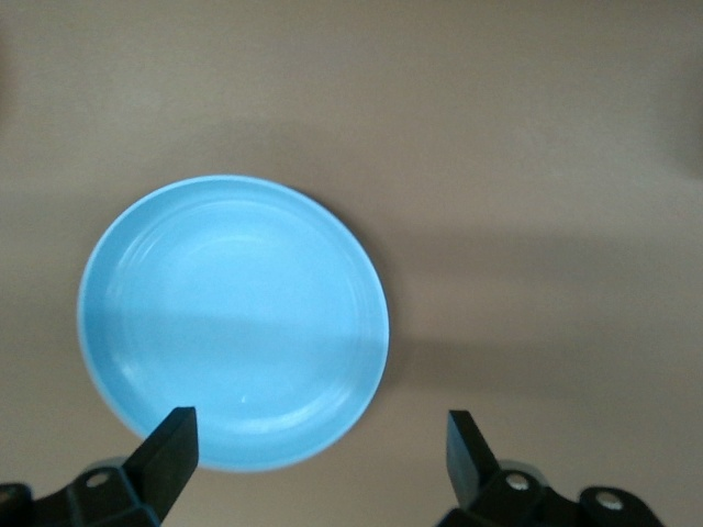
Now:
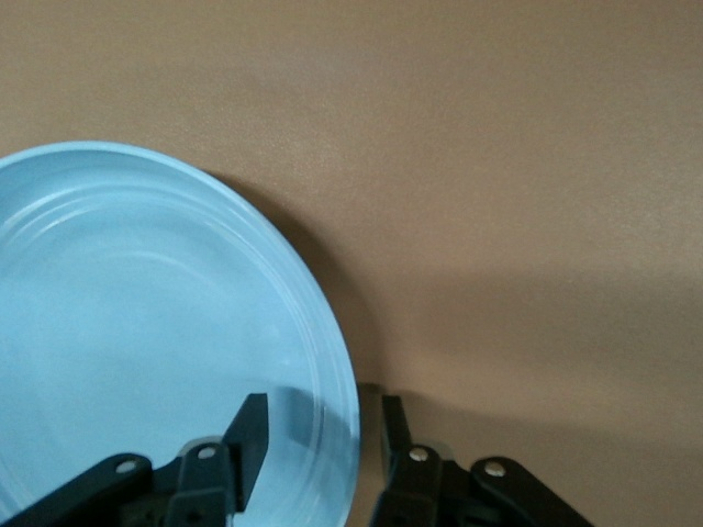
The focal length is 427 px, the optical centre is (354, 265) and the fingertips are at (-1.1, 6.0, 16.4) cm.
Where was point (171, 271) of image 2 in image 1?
[263, 248]
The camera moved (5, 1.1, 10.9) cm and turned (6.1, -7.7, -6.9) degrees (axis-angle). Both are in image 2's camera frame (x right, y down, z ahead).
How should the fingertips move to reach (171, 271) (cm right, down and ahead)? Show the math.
In image 1: (263, 248)
Lens distortion: small
Without the rotation = (263, 248) rotated by (-6.1, 7.7, 6.9) degrees = (321, 286)
Disparity in x = 321 - 171 = 150 px
Pixels from centre = 321 - 354 = -33 px
Depth = (focal length × move right - pixels from centre × move ahead) / disparity = (427 × 5 - (-33) × 10.9) / 150 = (2135 - (-359.7)) / 150 = 2494.7 / 150 = 16.6 cm
Right of the camera = (x - centre x) × depth / focal length = (171 - 354) × 16.6 / 427 = -7.1 cm
Down from the camera = (y - centre y) × depth / focal length = (271 - 265) × 16.6 / 427 = 0.2 cm
From the fingertips = (right, down, depth) - fingertips = (-7.1, 0.2, 16.6) - (-1.1, 6.0, 16.4) = (-6.0, -5.8, 0.2) cm
Between the fingers? no
